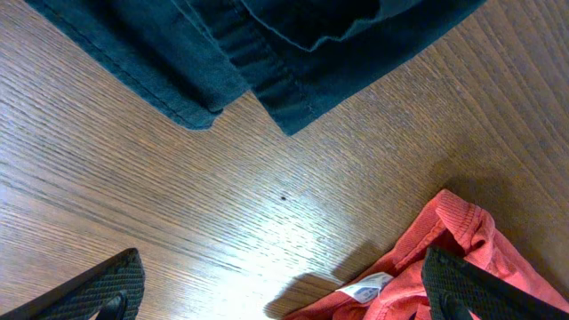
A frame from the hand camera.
wrist-cam fingertip alignment to the dark navy folded garment @ (268,53) (m): left: 0.004 / up: 0.063
remaining end effector advance to the dark navy folded garment @ (268,53) (m): 0.017
